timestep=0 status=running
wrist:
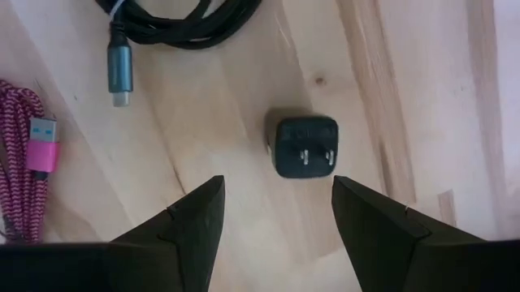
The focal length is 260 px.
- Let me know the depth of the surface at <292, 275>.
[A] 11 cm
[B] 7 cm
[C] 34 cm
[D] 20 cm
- D
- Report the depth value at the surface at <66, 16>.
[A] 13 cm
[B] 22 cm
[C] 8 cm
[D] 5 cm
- A
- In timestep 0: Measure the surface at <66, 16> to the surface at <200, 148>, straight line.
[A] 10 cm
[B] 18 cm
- A
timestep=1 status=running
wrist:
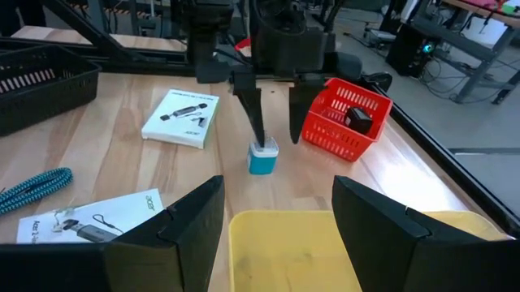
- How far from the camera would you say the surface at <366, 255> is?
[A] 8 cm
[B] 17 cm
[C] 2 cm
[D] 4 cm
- A
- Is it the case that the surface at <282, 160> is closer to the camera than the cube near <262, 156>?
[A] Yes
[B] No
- B
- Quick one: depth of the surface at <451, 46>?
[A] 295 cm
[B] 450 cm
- A
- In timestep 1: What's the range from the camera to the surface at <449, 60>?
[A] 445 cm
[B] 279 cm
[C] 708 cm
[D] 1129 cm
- B
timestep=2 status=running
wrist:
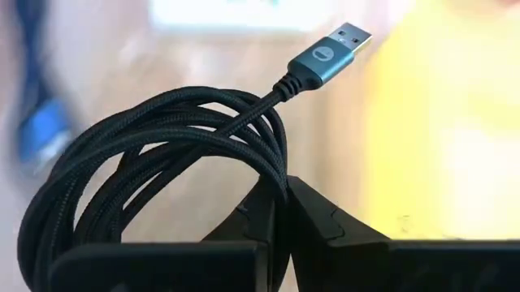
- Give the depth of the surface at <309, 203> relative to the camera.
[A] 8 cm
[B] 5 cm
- A
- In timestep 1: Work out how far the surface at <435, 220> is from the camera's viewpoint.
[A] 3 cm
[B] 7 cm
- B
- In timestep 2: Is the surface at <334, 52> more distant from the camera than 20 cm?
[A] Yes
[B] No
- B
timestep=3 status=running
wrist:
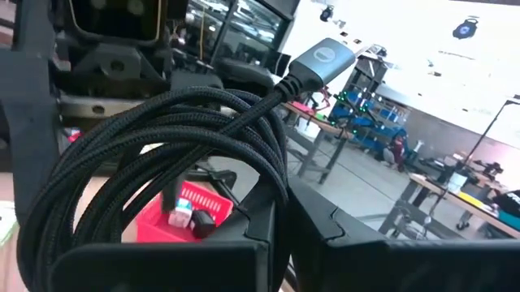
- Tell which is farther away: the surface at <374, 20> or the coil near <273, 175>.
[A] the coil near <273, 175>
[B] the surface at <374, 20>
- B
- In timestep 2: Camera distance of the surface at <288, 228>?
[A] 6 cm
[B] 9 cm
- B
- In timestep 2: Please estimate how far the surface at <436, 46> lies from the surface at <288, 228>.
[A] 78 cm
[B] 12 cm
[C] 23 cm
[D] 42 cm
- C
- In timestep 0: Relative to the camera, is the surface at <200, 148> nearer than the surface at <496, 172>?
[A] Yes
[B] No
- A
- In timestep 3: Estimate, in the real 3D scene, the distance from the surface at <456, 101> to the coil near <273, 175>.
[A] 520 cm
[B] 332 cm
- A
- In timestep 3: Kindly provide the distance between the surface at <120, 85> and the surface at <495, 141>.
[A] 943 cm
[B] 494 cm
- B
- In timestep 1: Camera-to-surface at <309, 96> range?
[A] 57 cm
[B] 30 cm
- B
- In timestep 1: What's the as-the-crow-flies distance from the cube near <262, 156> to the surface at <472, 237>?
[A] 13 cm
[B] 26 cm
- B
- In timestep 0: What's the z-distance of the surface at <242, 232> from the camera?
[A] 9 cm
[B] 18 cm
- B
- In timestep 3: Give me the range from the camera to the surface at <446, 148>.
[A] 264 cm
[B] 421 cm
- B
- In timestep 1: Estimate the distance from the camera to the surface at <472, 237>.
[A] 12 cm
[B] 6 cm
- B
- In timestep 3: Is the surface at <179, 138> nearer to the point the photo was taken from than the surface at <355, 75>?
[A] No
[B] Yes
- B
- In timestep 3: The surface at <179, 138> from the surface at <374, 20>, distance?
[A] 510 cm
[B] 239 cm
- A
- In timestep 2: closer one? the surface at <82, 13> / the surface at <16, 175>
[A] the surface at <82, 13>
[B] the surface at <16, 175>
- B
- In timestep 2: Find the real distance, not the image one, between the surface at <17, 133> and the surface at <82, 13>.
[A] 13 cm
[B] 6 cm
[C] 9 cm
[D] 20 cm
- C
